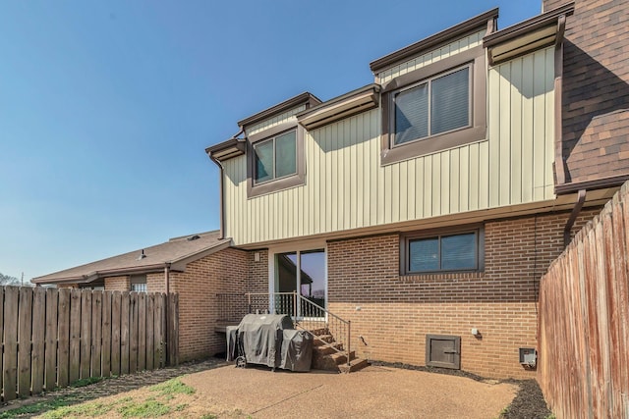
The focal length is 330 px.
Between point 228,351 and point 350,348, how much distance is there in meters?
3.06

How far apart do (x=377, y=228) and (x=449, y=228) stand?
158 centimetres

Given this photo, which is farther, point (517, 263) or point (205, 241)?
point (205, 241)

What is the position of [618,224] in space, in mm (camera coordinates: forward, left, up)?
(1572, -1447, -70)

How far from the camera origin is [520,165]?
571 cm

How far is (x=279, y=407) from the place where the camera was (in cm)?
502

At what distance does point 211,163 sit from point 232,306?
15.3 feet

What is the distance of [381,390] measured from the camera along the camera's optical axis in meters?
5.79

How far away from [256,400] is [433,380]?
11.1ft

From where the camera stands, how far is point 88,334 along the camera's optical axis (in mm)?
6914

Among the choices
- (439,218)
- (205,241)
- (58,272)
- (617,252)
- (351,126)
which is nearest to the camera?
(617,252)

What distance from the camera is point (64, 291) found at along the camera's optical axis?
261 inches

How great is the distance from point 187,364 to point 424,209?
6980mm

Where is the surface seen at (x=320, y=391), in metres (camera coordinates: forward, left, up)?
(5.78, -0.11, -3.18)

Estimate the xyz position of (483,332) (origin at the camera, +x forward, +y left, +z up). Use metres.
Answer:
(6.78, -3.46, -2.52)

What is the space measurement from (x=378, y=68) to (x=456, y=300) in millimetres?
5521

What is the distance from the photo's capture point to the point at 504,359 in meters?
6.50

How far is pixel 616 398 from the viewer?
5.67 ft

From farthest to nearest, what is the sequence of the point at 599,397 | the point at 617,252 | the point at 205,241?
1. the point at 205,241
2. the point at 599,397
3. the point at 617,252

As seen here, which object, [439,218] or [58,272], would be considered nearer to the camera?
[439,218]

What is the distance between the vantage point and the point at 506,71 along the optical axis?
600cm

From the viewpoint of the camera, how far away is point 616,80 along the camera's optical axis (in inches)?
209

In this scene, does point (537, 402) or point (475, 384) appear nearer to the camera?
point (537, 402)
